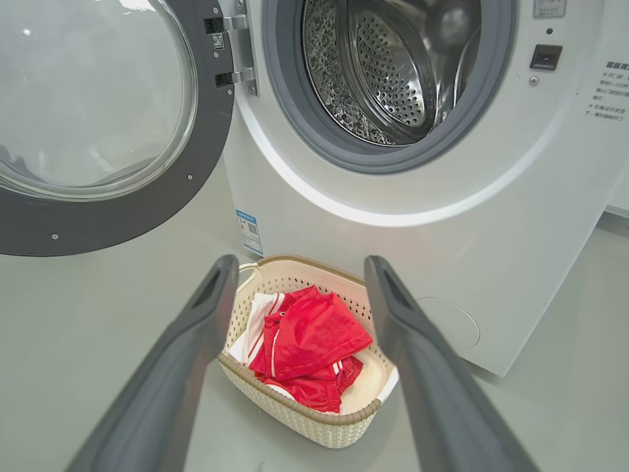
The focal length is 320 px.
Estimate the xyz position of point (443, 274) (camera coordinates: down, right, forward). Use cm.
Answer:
(5.4, 18.3, 47.3)

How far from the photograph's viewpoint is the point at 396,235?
48.3 centimetres

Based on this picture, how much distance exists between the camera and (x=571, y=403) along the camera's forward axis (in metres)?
0.507

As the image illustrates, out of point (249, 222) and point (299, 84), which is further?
point (249, 222)

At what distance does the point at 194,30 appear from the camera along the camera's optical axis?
42.7 cm

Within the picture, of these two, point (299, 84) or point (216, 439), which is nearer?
point (216, 439)

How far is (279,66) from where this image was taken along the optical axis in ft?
1.596

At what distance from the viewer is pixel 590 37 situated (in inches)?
11.30

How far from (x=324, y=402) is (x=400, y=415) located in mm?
129

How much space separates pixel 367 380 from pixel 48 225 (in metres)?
0.503

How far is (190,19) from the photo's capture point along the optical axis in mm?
421

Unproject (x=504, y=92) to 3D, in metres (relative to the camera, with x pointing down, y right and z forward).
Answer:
(-0.146, 0.192, 0.350)

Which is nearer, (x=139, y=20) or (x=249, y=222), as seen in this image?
(x=139, y=20)

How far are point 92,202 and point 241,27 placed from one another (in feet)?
1.068

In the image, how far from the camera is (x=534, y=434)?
1.536 feet

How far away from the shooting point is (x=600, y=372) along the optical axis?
0.551m

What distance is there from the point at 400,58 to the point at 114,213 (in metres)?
0.661
